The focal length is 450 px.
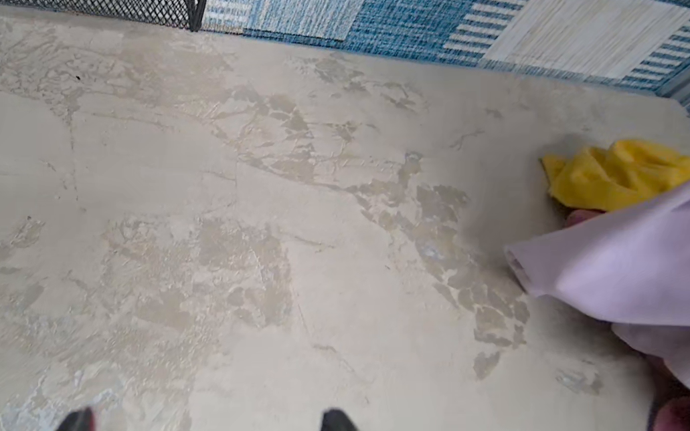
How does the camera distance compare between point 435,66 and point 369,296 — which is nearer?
point 369,296

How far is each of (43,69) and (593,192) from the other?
0.527 metres

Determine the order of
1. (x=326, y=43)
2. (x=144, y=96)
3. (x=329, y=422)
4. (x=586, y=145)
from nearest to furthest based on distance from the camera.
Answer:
(x=329, y=422), (x=144, y=96), (x=326, y=43), (x=586, y=145)

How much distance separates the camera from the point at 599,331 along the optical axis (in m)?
0.485

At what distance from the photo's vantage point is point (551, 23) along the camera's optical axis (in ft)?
2.203

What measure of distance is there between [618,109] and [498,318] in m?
0.440

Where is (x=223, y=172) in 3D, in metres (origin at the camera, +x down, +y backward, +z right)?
(-0.034, -0.374, -0.104)

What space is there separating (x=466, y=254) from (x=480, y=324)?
61 millimetres

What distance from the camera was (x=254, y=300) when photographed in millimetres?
330

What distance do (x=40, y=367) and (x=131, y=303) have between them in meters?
0.067

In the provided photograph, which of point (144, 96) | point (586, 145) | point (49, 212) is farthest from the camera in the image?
point (586, 145)

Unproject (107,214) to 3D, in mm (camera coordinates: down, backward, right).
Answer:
(1, -303, -175)

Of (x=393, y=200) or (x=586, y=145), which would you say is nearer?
(x=393, y=200)

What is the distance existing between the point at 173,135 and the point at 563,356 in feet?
1.200

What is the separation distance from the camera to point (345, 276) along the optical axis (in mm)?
382

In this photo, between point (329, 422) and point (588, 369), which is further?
point (588, 369)

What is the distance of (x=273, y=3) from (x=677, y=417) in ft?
1.585

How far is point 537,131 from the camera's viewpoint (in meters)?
0.625

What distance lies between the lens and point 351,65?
0.534 m

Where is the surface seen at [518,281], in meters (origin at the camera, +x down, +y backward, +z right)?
(0.052, -0.471, 0.142)

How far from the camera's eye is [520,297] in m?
0.462

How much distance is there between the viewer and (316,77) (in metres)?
0.496

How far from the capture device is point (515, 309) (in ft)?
1.481
